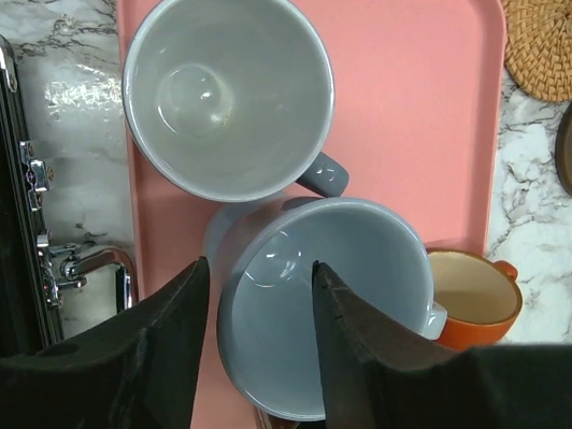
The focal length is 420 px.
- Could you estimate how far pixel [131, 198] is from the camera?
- 205 millimeters
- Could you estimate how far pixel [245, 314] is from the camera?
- 189 millimeters
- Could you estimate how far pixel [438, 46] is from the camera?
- 254 millimeters
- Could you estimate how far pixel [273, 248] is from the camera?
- 215 millimeters
